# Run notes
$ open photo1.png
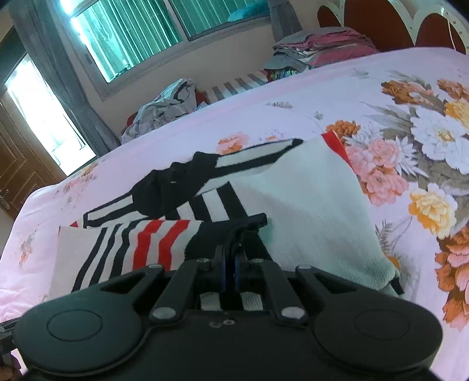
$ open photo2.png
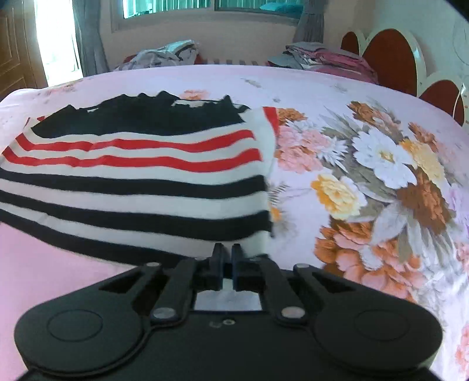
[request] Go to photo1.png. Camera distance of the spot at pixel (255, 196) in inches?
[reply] 9.2 inches
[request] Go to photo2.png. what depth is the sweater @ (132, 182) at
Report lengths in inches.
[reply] 7.9 inches
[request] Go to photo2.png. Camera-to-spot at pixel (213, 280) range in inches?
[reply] 3.6 inches
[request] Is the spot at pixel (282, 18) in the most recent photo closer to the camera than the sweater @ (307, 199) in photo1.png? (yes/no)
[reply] no
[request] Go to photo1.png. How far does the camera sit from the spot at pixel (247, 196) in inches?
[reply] 9.3 inches
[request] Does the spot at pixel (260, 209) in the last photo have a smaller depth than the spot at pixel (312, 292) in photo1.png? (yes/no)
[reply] no
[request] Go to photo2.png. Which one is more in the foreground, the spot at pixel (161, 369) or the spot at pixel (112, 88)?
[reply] the spot at pixel (161, 369)
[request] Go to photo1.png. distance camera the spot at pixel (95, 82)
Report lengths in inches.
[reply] 55.6 inches
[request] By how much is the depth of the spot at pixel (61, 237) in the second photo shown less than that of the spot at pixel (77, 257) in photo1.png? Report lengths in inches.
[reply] 4.7 inches
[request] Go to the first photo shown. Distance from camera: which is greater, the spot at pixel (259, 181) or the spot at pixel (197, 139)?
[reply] the spot at pixel (197, 139)
